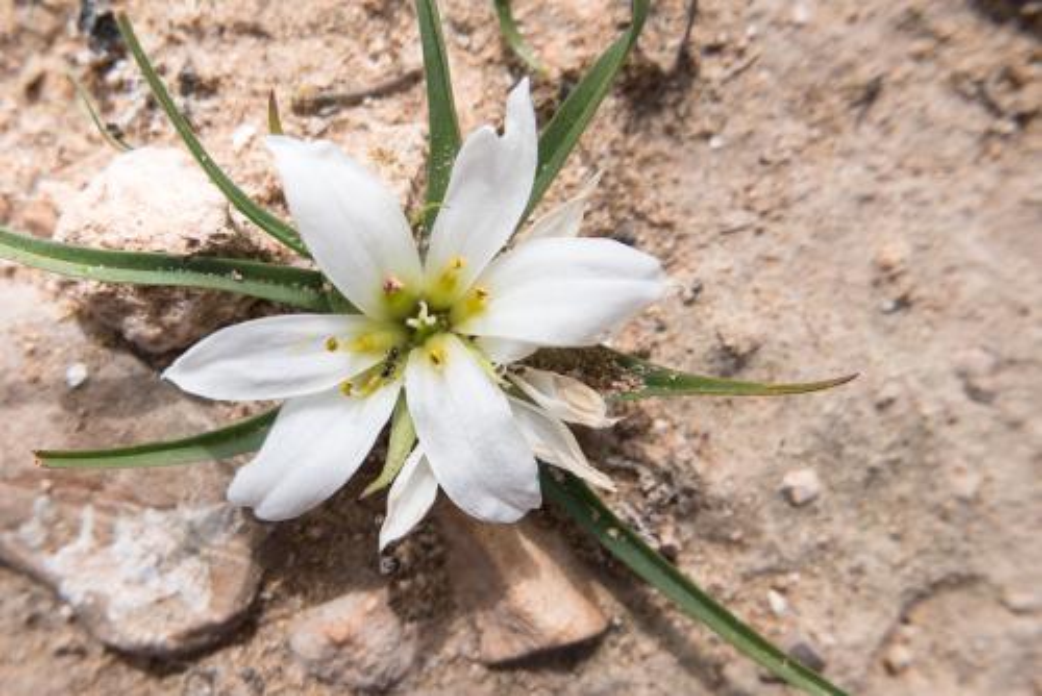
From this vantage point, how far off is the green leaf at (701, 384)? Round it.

12 centimetres.

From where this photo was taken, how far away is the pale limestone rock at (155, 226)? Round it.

12 centimetres.

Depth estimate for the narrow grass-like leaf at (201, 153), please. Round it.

11 centimetres.

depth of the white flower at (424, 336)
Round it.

12 centimetres.

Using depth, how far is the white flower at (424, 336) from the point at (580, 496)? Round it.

2 centimetres.

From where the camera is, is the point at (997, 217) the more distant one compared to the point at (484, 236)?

Yes.

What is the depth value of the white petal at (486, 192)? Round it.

11 centimetres.

